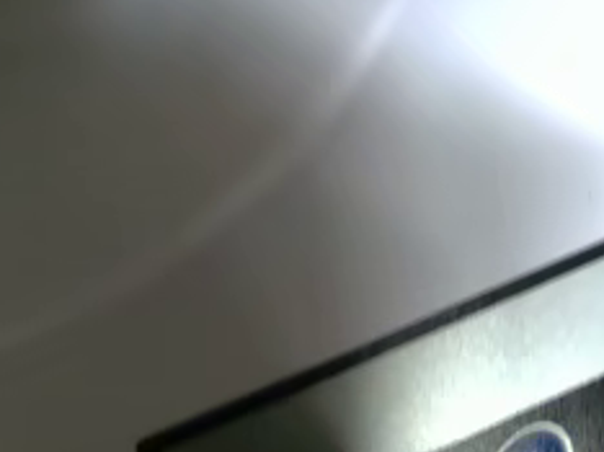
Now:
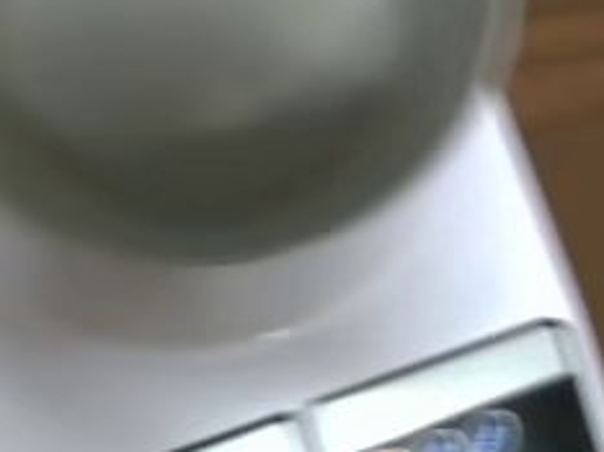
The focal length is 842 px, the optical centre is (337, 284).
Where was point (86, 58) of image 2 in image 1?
out of view
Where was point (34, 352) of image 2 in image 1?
out of view
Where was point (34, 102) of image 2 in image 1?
out of view
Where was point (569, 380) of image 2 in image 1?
out of view
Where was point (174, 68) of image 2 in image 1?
out of view
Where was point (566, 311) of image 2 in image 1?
out of view
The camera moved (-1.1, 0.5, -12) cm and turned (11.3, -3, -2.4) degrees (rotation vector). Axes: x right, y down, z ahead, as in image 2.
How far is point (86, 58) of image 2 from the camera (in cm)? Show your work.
Match in image 1: out of view, so can't triangulate
Depth ≈ 19.2 cm
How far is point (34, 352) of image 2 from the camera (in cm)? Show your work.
Match in image 1: out of view, so can't triangulate
Depth ≈ 19.6 cm
